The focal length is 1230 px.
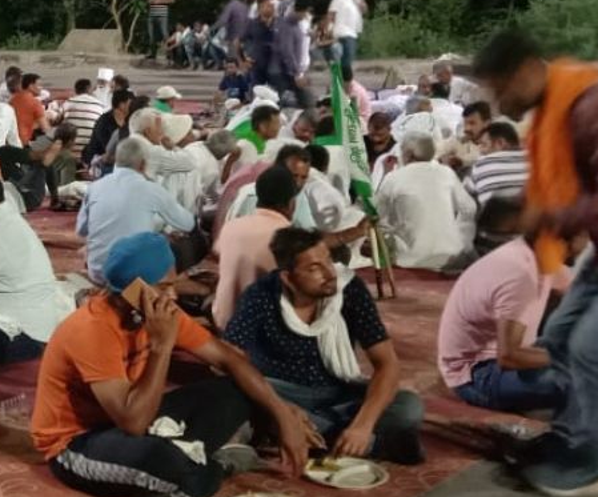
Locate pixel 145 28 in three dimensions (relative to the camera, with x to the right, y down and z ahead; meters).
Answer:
(-3.26, -4.67, 26.08)

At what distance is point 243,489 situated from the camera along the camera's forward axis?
416 cm

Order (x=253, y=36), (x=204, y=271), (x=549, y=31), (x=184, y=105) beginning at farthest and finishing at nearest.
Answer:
(x=549, y=31) → (x=184, y=105) → (x=253, y=36) → (x=204, y=271)

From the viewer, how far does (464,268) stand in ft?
24.5

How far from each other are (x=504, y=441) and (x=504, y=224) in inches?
41.7

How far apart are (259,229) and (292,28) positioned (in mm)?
7407

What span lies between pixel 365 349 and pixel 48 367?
113 cm

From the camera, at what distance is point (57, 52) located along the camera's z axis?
80.6 feet

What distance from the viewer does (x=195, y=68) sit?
2333 centimetres

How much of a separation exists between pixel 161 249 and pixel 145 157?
291 centimetres

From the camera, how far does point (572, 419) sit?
4.02 metres

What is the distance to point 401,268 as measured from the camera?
760cm

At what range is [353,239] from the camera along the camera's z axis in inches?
247

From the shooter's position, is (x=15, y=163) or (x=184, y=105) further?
(x=184, y=105)

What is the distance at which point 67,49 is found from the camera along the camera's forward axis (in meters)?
25.0

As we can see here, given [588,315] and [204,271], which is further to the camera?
[204,271]

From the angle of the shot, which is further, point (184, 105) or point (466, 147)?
point (184, 105)

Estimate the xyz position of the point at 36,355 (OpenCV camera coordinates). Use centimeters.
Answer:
(-118, 48, 555)

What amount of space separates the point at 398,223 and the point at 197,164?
1344mm

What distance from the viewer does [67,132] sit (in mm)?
9933

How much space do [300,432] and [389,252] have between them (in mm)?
3520

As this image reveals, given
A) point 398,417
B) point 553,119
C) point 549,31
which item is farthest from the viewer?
point 549,31

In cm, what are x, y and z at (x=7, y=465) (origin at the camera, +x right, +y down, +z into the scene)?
(-102, 76, 435)
